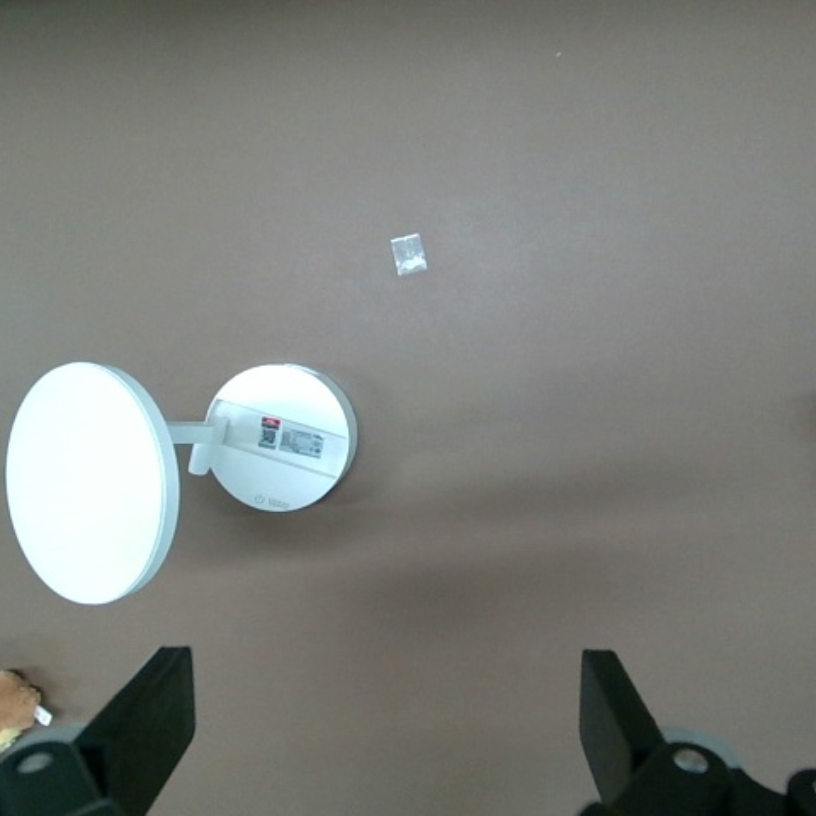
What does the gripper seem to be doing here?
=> Perhaps getting ready to pick something up
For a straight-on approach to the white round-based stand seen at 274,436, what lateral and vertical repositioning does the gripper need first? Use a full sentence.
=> In the wrist camera view, aligning the jaws with the white round-based stand seen at 274,436 takes a move of 4.5 inches left and 0.5 inches up.
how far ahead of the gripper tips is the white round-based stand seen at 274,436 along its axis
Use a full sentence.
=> Along the tool axis, the white round-based stand seen at 274,436 sits beyond the tool tip by 14.4 inches.
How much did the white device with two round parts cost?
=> Can't tell from the photo
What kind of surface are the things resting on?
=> A plain brownish-grey surface
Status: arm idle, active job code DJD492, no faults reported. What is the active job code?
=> DJD492
